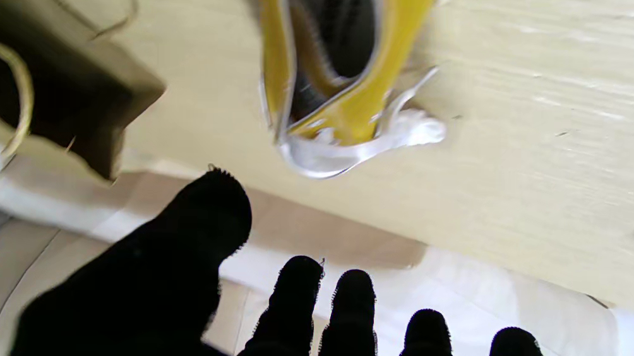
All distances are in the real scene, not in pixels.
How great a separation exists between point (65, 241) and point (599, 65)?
2.218 ft

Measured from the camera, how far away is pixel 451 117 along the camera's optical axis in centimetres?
21.6

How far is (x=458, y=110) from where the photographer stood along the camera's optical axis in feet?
0.684

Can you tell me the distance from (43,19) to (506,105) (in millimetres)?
362

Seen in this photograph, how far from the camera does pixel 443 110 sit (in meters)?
0.213

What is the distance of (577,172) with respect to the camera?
219 mm

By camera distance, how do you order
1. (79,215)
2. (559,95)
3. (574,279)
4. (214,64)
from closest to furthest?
(559,95) → (214,64) → (574,279) → (79,215)

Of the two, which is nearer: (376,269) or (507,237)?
(507,237)

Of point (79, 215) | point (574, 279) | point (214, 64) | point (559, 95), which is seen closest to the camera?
point (559, 95)

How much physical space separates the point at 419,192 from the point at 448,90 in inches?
5.55

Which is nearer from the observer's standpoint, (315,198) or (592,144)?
(592,144)

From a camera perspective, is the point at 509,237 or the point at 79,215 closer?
the point at 509,237

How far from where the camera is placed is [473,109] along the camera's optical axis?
20.4 cm

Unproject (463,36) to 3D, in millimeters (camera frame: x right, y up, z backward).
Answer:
(67, 65, -165)

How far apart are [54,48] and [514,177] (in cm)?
42.1

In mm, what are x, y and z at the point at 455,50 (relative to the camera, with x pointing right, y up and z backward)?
(67, 61, -174)

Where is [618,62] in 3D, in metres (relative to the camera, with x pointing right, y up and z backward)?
(0.125, 0.048, -0.150)

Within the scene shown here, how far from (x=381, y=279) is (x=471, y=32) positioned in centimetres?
39.6

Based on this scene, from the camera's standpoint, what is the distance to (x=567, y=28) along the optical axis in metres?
0.145

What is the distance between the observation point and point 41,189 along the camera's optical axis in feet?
1.750

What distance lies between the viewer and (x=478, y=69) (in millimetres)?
178

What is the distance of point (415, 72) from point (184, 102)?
231 mm

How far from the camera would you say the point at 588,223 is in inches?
10.43
